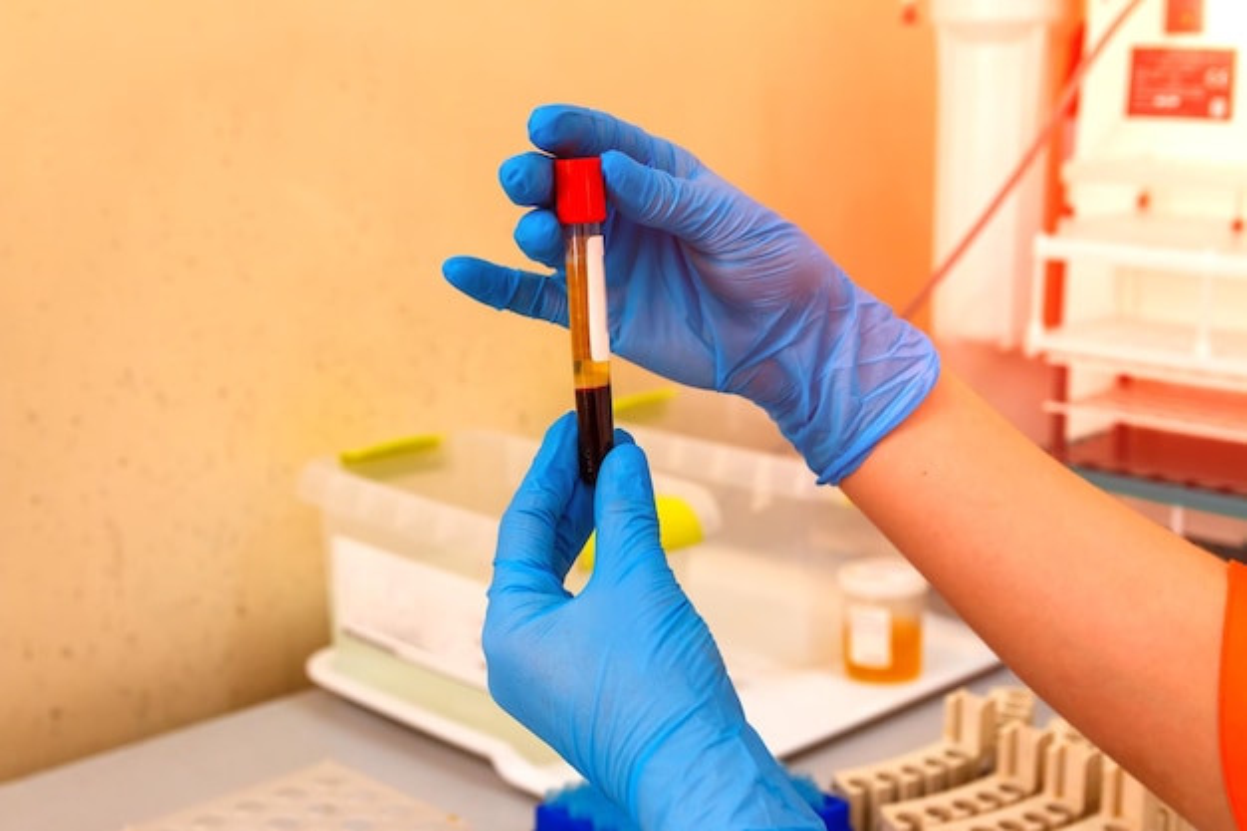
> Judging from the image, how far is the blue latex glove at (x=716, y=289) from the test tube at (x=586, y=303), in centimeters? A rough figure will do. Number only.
6
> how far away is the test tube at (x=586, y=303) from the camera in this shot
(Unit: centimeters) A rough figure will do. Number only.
84
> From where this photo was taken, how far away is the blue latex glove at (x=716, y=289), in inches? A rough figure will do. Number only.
35
